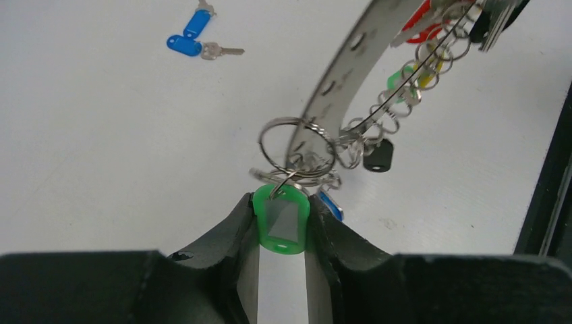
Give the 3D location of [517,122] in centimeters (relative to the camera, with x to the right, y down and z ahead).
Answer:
(25.3, -4.7, 32.3)

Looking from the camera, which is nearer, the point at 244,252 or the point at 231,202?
the point at 244,252

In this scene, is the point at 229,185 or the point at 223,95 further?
the point at 223,95

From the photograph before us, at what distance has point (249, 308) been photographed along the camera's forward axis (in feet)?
0.307

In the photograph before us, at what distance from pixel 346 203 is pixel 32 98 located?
0.379 meters

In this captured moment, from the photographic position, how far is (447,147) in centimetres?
31.3

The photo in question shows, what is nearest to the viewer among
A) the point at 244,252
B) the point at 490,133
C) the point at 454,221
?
the point at 244,252

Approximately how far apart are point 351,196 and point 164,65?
26.8cm

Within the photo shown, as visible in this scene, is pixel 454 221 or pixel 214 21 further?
pixel 214 21

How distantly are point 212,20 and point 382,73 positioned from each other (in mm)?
225

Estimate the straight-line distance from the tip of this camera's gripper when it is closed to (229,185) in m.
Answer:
0.163

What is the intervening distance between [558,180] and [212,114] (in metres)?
0.380

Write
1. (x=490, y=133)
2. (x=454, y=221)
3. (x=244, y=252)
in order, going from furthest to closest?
(x=490, y=133), (x=454, y=221), (x=244, y=252)

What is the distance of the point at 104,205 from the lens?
295 millimetres

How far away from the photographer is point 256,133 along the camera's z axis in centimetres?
32.0

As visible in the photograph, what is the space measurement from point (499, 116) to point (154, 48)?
1.363ft

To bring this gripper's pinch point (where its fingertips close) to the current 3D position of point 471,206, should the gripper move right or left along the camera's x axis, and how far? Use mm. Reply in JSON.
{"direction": "right", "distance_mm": 184}

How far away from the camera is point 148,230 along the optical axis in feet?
0.941

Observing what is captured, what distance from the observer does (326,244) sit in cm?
8.3

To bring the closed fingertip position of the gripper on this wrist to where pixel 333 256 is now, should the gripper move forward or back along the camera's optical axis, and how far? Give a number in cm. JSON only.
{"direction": "back", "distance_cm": 7.8}

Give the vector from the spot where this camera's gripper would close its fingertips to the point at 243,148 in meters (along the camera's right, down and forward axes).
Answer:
(-0.049, -0.036, 0.165)

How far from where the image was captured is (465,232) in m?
0.283

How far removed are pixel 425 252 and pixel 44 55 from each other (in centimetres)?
49.5

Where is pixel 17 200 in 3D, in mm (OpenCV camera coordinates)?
(-281, 36, 298)

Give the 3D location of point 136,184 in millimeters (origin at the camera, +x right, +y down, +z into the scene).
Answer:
(-160, 20, 303)

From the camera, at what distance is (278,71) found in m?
0.347

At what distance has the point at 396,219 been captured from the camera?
0.288 m
